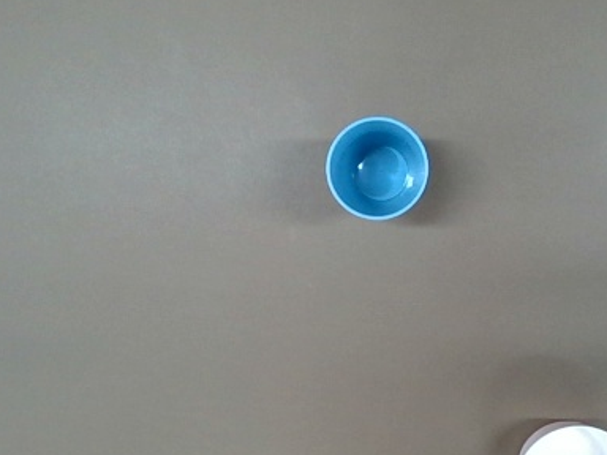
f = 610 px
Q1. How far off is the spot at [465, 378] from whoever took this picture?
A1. 60.1 centimeters

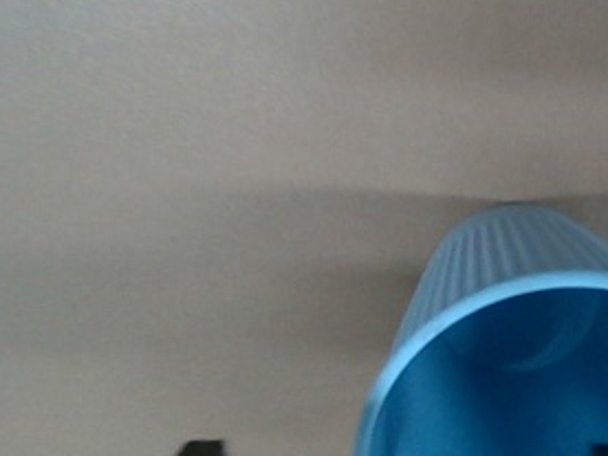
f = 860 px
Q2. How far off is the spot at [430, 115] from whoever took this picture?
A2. 24.3 centimeters

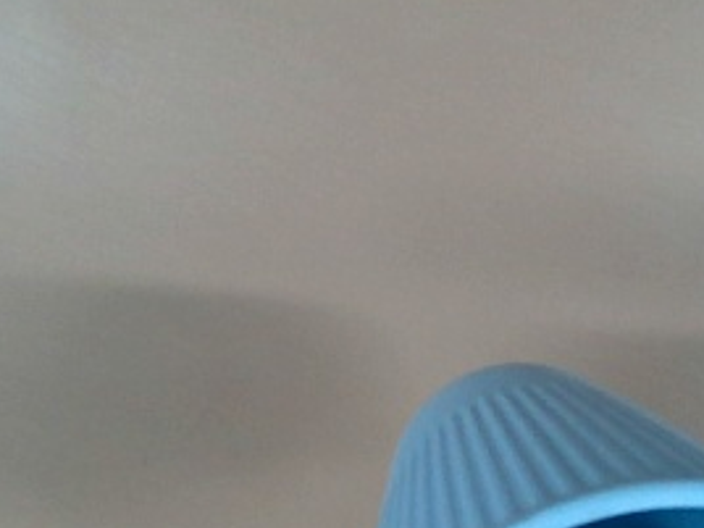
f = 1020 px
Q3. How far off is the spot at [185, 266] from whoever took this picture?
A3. 32.3 centimeters

